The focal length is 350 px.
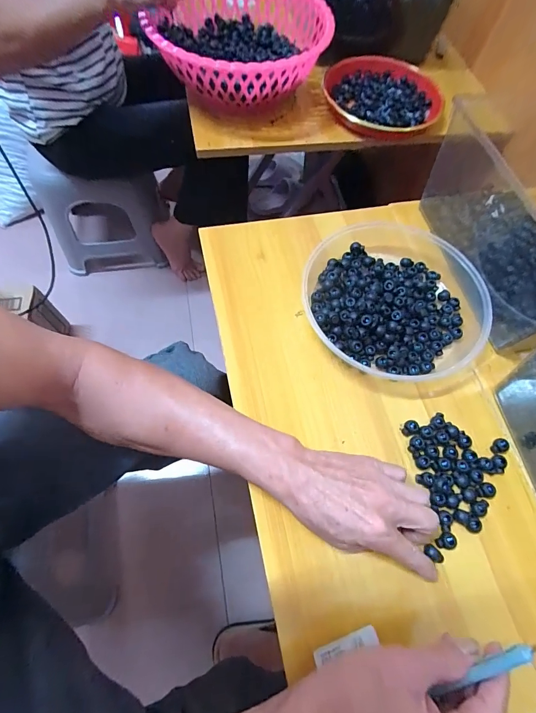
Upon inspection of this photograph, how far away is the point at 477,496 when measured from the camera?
0.348 metres

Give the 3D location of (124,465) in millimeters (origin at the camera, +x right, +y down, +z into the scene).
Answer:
(-181, 140, 438)

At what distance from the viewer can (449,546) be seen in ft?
1.077

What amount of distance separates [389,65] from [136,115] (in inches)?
20.35

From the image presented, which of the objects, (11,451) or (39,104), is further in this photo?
(39,104)

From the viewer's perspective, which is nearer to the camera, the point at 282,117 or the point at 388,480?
the point at 388,480

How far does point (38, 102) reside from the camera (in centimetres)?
68.2

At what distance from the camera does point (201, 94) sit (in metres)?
0.590

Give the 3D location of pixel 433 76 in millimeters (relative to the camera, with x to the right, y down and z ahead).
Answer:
(341, -575, 728)

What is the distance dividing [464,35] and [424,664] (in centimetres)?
103.9

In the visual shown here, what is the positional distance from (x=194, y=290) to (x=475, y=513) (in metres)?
0.924

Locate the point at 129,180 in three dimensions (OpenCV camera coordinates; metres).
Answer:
(-0.359, -0.453, 0.927)

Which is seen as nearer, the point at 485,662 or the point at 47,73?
the point at 485,662

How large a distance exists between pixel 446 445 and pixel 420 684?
0.718 feet

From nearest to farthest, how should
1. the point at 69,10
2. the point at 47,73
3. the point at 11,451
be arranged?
1. the point at 11,451
2. the point at 69,10
3. the point at 47,73

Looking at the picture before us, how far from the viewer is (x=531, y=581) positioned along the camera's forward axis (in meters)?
0.316

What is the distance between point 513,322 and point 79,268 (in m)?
1.095

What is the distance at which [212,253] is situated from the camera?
19.10 inches

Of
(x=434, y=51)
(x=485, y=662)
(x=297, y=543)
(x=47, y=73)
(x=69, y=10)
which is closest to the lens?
(x=485, y=662)

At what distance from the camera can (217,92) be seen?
558mm

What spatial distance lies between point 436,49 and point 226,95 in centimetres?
51.6

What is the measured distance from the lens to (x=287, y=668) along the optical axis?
290 millimetres

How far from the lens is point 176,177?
3.479 feet
